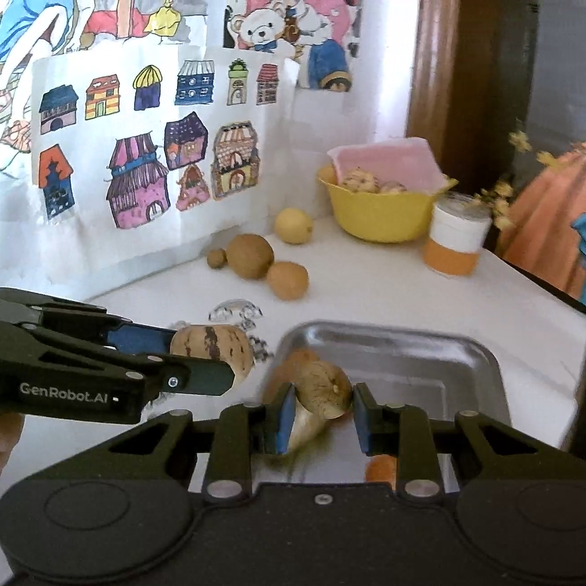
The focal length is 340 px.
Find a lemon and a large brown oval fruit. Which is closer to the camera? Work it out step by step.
Lemon: pixel (293, 224), depth ≈ 47.5 cm
Large brown oval fruit: pixel (251, 255), depth ≈ 39.3 cm
Comparison: 39.3 < 47.5
Closer to the camera: large brown oval fruit
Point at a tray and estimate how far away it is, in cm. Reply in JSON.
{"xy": [444, 375], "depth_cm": 30.1}
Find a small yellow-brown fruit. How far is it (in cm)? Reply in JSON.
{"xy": [216, 257], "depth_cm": 42.5}
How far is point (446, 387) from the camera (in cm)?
28.7
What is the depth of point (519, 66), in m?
0.48
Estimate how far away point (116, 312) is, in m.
0.34
